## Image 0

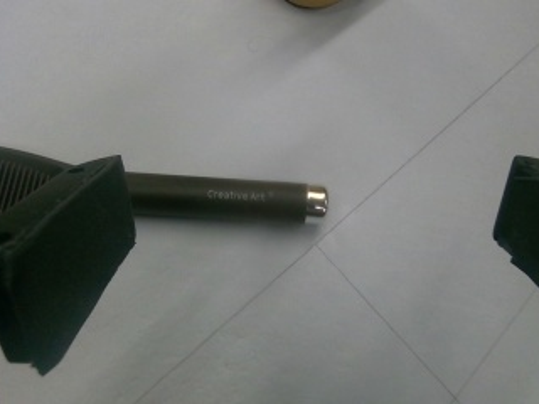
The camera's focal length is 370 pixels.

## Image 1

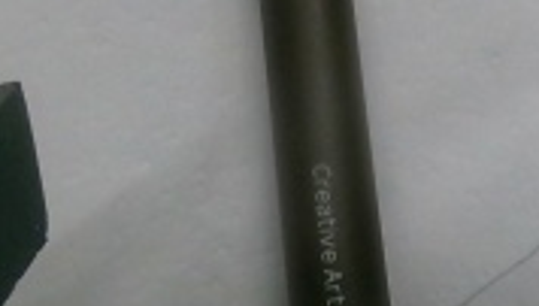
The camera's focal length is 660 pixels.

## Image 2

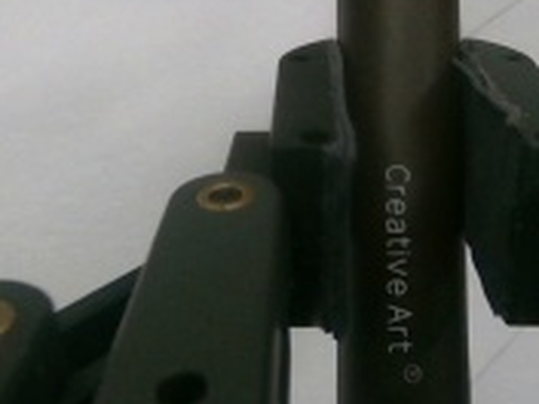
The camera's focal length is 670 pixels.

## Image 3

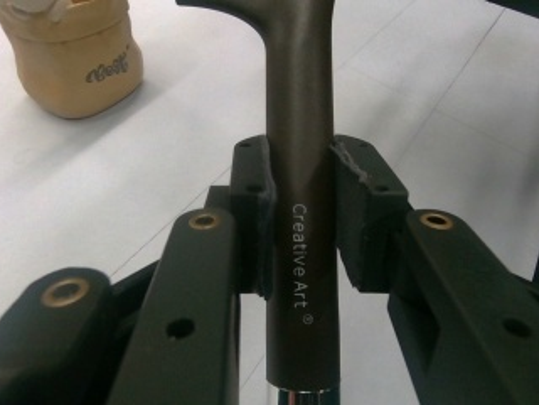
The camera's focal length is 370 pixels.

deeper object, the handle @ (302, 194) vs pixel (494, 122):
pixel (494, 122)
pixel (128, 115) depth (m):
0.276
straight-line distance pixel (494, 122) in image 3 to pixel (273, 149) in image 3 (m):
0.294
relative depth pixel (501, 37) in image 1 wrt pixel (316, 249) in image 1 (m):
0.021
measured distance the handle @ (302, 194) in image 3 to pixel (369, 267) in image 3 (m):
0.024
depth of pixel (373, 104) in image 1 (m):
0.139
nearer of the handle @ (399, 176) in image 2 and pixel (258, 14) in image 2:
handle @ (399, 176) in image 2
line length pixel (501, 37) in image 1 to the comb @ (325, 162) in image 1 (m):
0.052
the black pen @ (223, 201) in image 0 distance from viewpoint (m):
0.163
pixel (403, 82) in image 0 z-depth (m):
0.215
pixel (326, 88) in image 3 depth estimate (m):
0.093
